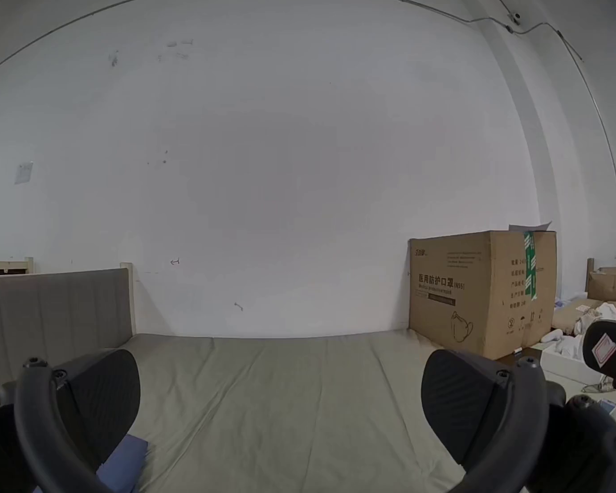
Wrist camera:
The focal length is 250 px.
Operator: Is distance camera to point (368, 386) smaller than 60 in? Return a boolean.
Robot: true
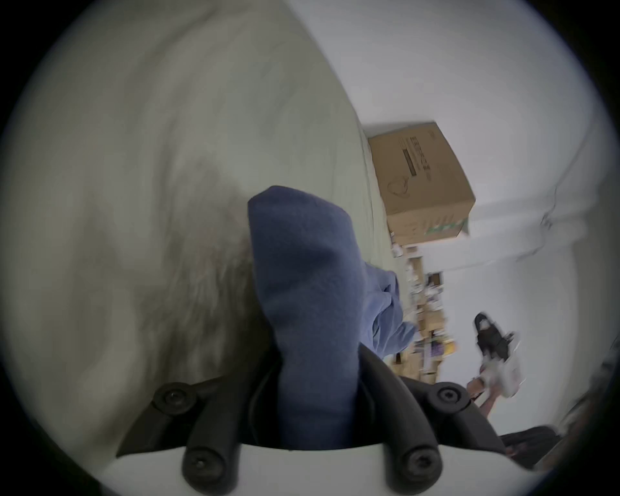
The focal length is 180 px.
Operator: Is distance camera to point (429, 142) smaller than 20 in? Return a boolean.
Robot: false
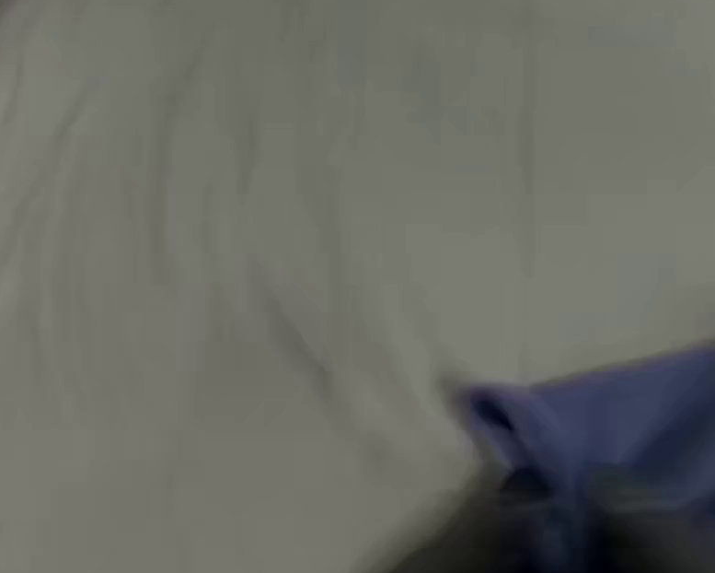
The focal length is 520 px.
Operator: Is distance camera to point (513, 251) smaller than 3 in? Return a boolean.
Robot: false
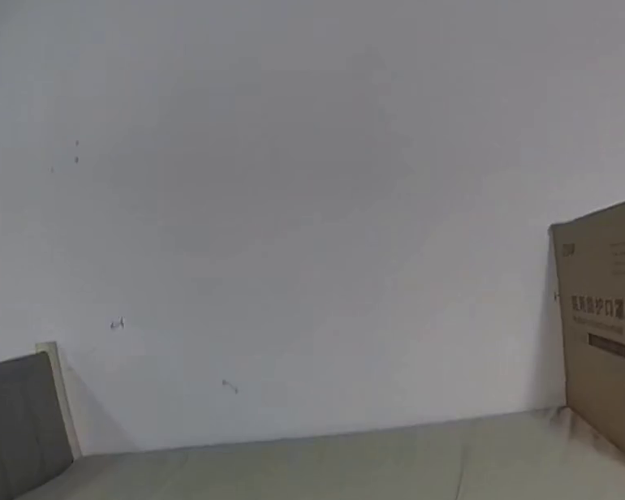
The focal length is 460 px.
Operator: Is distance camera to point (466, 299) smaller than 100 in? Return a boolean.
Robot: true
